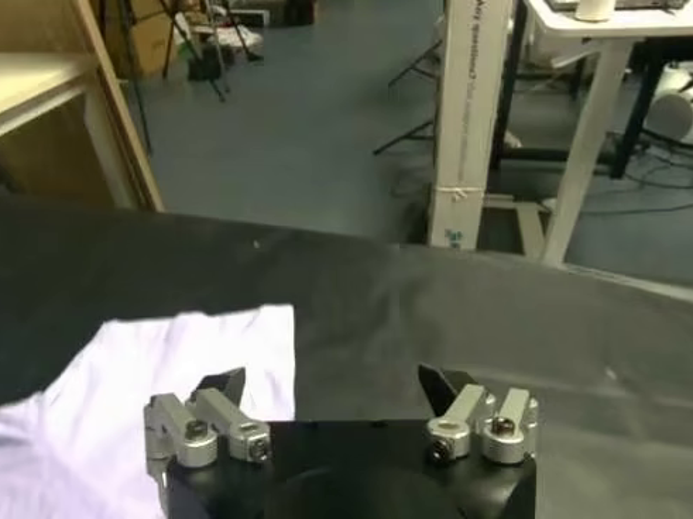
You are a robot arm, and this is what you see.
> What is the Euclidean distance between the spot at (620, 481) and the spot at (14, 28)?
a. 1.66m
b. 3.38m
a. 1.66m
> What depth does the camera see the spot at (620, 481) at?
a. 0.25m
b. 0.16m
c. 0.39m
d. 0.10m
a. 0.25m
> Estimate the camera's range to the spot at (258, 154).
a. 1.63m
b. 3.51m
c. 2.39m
c. 2.39m
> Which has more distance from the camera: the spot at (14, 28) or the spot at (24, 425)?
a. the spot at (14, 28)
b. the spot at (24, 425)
a. the spot at (14, 28)
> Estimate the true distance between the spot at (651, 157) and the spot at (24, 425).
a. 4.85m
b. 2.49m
b. 2.49m
